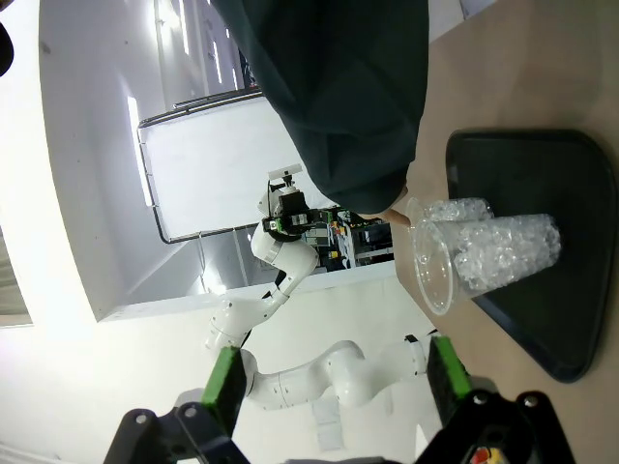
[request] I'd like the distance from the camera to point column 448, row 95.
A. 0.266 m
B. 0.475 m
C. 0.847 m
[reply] B. 0.475 m
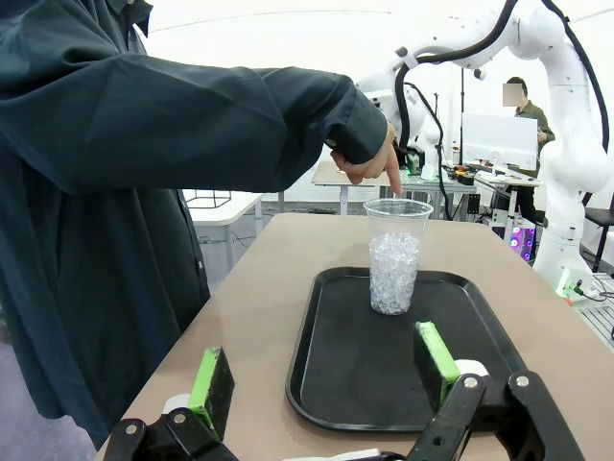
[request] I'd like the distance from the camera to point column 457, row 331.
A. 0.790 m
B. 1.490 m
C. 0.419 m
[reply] C. 0.419 m
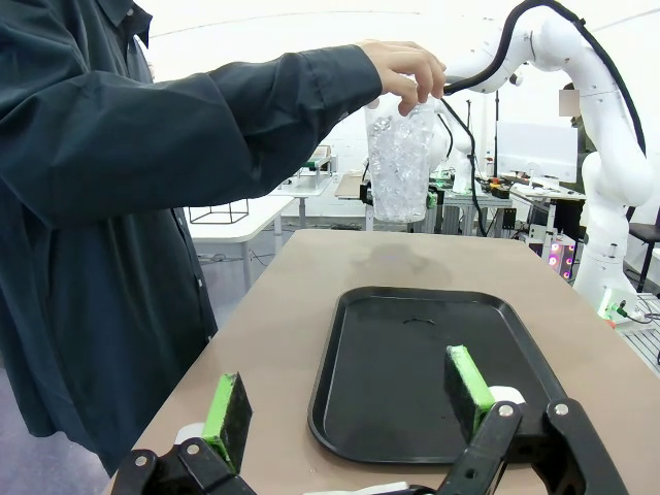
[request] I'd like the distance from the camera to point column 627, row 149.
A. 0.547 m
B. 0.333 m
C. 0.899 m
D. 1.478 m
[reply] A. 0.547 m
